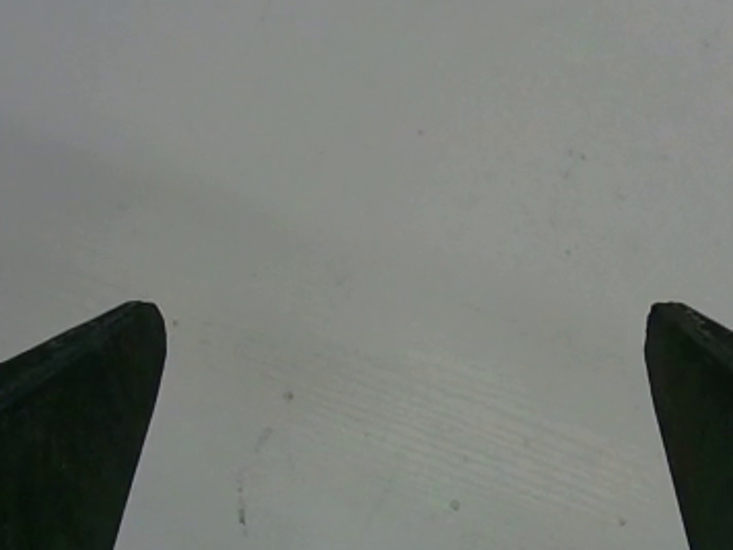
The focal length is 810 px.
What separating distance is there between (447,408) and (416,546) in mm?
63

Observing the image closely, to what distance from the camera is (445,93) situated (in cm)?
43.1

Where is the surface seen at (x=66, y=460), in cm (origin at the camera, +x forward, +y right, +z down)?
(11.7, -4.2, 2.6)

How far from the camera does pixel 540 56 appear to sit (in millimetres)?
449

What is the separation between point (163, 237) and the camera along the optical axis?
38.3 cm

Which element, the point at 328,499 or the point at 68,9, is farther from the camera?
the point at 68,9

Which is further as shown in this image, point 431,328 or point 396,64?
point 396,64

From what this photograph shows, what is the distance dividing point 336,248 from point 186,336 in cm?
8.2

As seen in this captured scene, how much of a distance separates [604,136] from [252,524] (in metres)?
0.27

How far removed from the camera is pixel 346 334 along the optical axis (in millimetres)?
386

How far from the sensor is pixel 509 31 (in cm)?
45.0

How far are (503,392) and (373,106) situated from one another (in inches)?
6.36

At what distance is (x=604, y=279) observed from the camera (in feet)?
1.38

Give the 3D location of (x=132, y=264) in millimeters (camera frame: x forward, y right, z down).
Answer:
(377, -106, -5)

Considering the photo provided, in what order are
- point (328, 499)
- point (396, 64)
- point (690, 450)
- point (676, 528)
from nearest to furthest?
point (690, 450), point (328, 499), point (676, 528), point (396, 64)

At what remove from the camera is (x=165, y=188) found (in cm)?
39.0

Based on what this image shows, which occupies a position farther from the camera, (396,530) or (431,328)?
(431,328)

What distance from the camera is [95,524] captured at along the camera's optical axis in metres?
0.13

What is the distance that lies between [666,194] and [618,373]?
0.358ft

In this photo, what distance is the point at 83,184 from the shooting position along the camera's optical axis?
15.07 inches

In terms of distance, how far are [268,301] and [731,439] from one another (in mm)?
294

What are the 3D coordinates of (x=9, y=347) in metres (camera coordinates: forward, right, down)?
(0.359, -0.152, 0.030)

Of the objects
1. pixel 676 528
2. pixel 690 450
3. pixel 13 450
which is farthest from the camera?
pixel 676 528
